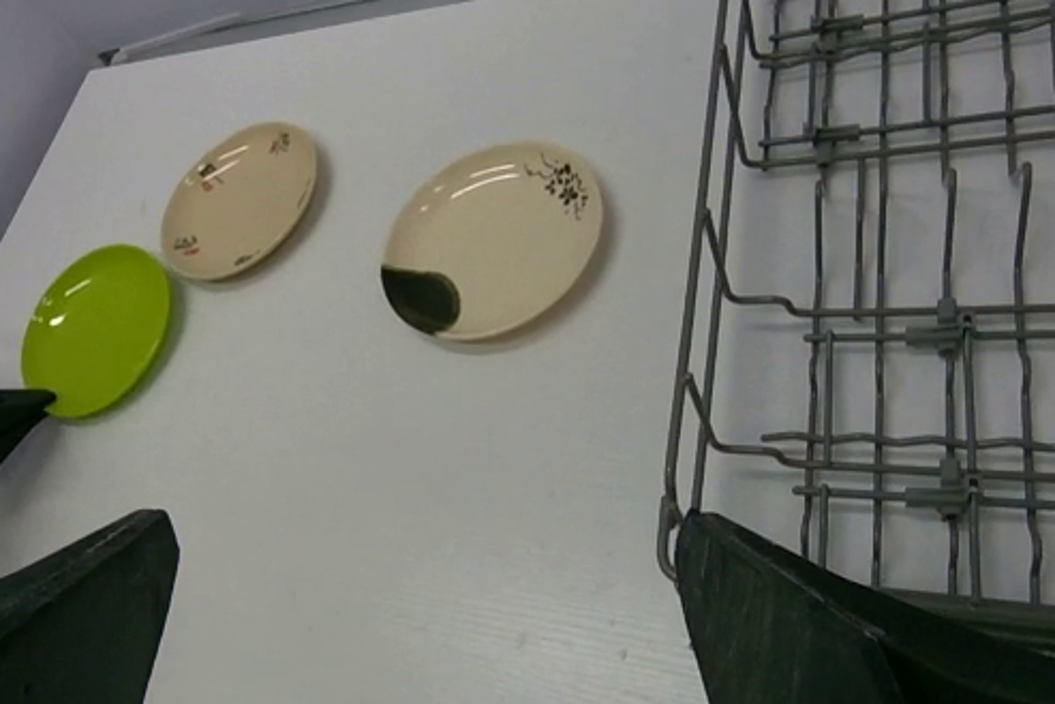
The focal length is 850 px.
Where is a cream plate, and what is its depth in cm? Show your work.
Location: (240, 202)
Edge pixels: (174, 267), (307, 134)
Apparent span = sqrt((307 - 174)^2 + (267 - 134)^2) = 188 px
Real span: about 15.0 cm
Distance from the camera = focal length * real span / apparent span = 850 * 15.0 / 188 = 67.8 cm
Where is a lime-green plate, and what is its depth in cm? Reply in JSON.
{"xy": [97, 326], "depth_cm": 69.8}
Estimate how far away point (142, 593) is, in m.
0.133
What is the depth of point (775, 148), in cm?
48.5
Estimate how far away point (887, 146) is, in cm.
45.4
